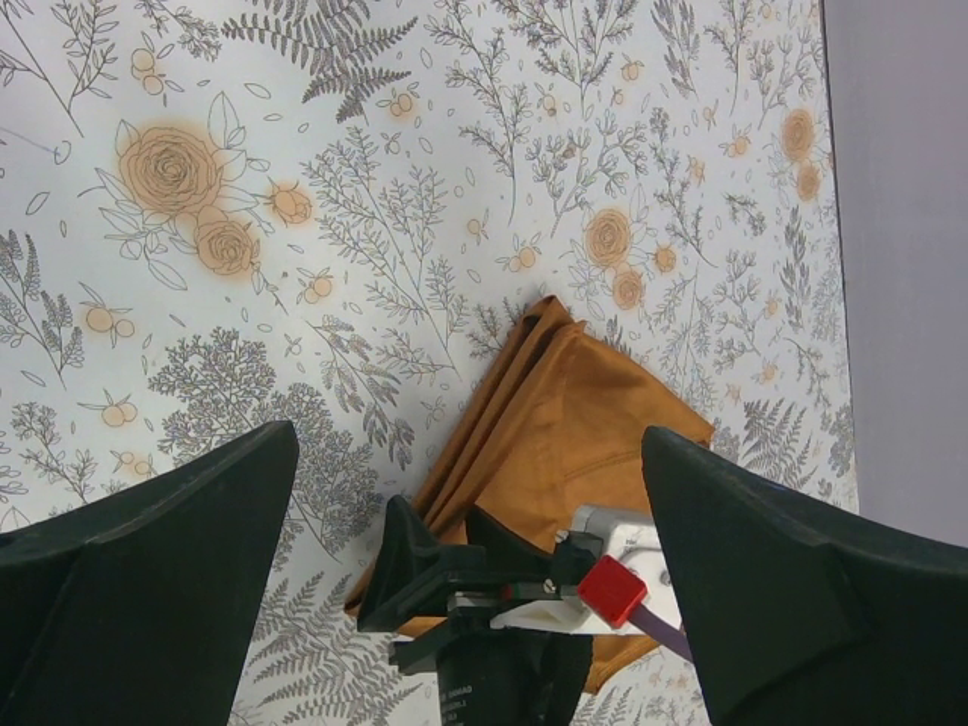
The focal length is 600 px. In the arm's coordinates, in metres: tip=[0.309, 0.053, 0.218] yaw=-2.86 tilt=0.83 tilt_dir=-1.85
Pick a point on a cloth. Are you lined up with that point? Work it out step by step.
Cloth: at (546, 442)
Spot straight below the gripper: (284, 336)
Error right in the picture ≈ 0.169 m
Error up in the picture ≈ -0.083 m
Picture right, in the arm's axes = (cos(yaw), sin(yaw)) = (cos(-2.86), sin(-2.86)) = (-0.961, -0.278)
Picture up, in the arm's axes = (-sin(yaw), cos(yaw)) = (0.278, -0.961)
Move = error right * picture right + error up * picture up = 0.169 * (-0.961, -0.278) + (-0.083) * (0.278, -0.961) = (-0.185, 0.033) m
Goal = tip + move = (0.309, 0.053) + (-0.185, 0.033) = (0.124, 0.086) m
Length of the move = sqrt((-0.185)^2 + 0.033^2) = 0.188 m
Lined up (within 0.02 m)? 0.188 >= 0.02, so no
